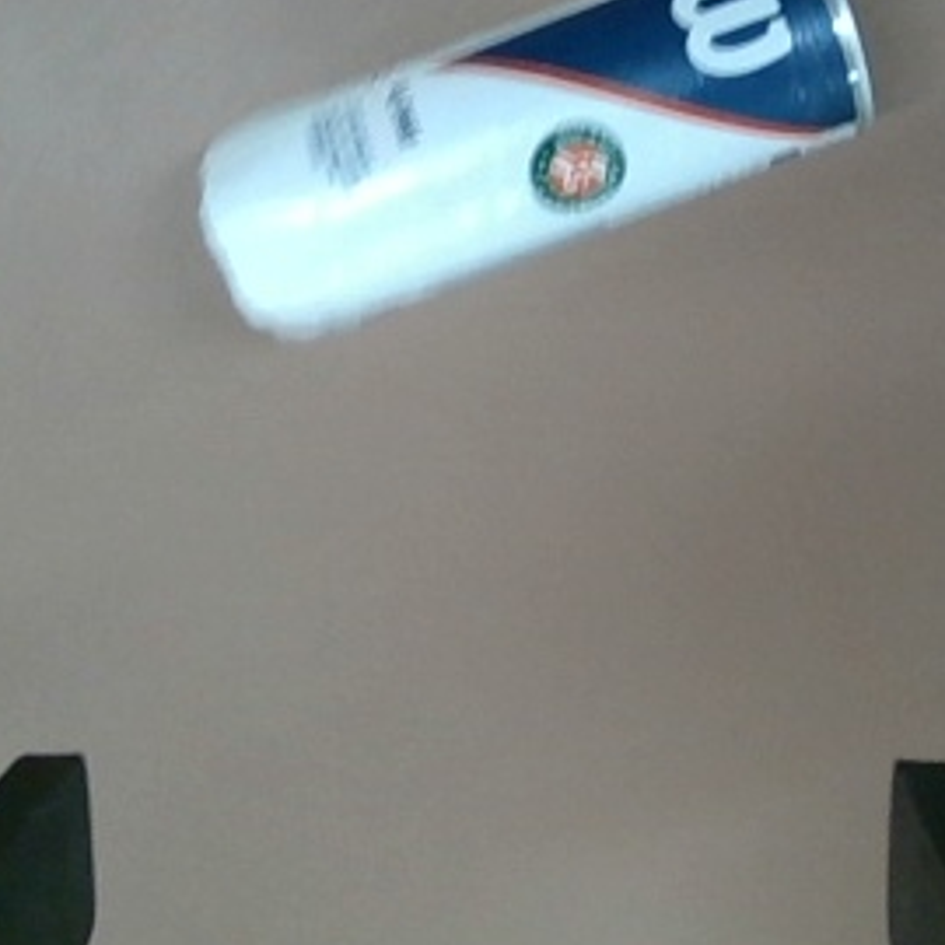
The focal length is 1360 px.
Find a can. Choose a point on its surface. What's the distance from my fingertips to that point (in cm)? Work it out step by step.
Where the fingertips would meet: at (492, 839), depth ≈ 16.4 cm
Can: at (393, 187), depth ≈ 41.9 cm
Ahead = object depth - fingertip depth = 41.9 - 16.4 = 25.5 cm
Right of the fingertips ≈ -4.6 cm
Down from the fingertips ≈ -10.5 cm
Straight-line distance = √(ahead² + right² + down²) = √(25.5² + (-4.6)² + (-10.5)²) = 28.0 cm
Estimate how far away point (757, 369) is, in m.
0.508
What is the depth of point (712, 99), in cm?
41.2
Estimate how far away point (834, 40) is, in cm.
40.8
